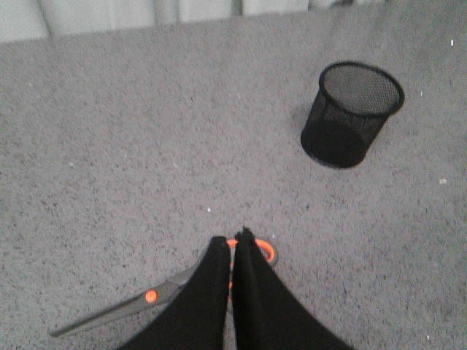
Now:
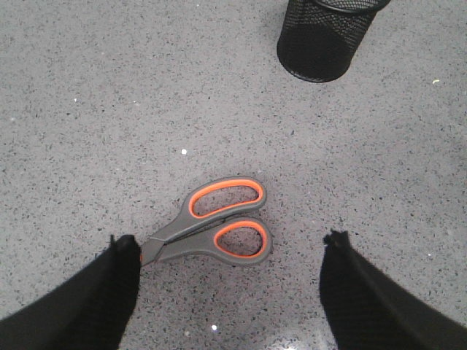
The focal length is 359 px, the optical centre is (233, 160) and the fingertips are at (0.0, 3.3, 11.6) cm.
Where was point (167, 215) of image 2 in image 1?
[185, 262]
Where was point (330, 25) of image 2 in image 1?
[348, 124]
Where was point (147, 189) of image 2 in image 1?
[172, 237]
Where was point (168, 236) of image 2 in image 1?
[183, 280]
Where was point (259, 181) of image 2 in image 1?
[272, 244]
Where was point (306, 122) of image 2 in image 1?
[320, 200]
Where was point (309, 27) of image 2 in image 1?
[330, 123]
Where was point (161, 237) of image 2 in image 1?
[178, 280]
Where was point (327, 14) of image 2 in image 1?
[346, 114]
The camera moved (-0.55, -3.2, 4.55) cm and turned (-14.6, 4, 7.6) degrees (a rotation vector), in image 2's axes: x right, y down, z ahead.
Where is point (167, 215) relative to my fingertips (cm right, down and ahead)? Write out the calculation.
In image 1: (185, 262)
Lens distortion: small
Corrected for the turn = (185, 262) rotated by (14.6, -4, -7.6) degrees = (169, 176)
Parallax in y = 176 − 215 = -39 px
Pixels from centre = 176 − 160 = 16 px
Depth = (focal length × move down − pixels from centre × move ahead) / parallax = (359 × (-3.2) − 16 × 4.55) / (-39) = (-1148.8 − 72.8) / (-39) = -1221.6 / (-39) = 31.3 cm
Right of the camera = (x − centre x) × depth / focal length = (167 − 233) × 31.3 / 359 = -5.8 cm
Down from the camera = (y − centre y) × depth / focal length = (215 − 160) × 31.3 / 359 = 4.8 cm
From the fingertips = (right, down, depth) − fingertips = (-5.8, 4.8, 31.3) − (0.0, 3.3, 11.6) = (-5.8, 1.5, 19.7) cm
Is that point where the fingertips would close? no
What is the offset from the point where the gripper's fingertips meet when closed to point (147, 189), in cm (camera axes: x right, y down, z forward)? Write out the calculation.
In image 1: (172, 237)
Lens distortion: small
Corrected for the turn = (172, 237) rotated by (14.6, -4, -7.6) degrees = (152, 154)
Parallax in y = 154 − 189 = -35 px
Pixels from centre = 154 − 160 = -6 px
Depth = (focal length × move down − pixels from centre × move ahead) / parallax = (359 × (-3.2) − (-6) × 4.55) / (-35) = (-1148.8 − (-27.3)) / (-35) = -1121.5 / (-35) = 32.0 cm
Right of the camera = (x − centre x) × depth / focal length = (147 − 233) × 32.0 / 359 = -7.7 cm
Down from the camera = (y − centre y) × depth / focal length = (189 − 160) × 32.0 / 359 = 2.6 cm
From the fingertips = (right, down, depth) − fingertips = (-7.7, 2.6, 32.0) − (0.0, 3.3, 11.6) = (-7.7, -0.7, 20.4) cm
Is that point where the fingertips would close? no
